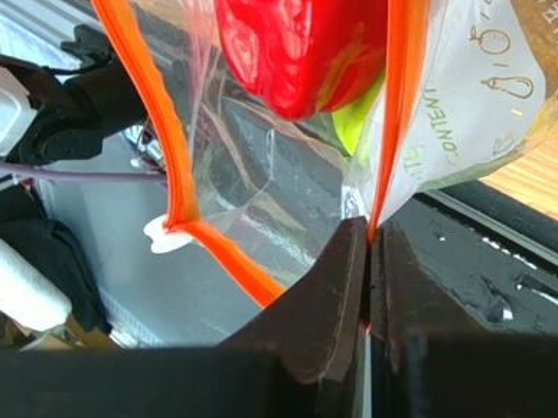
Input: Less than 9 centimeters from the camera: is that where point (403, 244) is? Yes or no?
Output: No.
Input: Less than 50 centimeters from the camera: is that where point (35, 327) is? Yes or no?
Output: No.
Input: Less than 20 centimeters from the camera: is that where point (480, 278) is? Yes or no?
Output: No.
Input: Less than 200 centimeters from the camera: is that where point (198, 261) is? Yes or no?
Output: Yes.
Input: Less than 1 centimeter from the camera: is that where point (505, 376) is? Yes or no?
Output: No.
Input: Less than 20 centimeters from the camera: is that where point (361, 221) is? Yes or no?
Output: Yes.
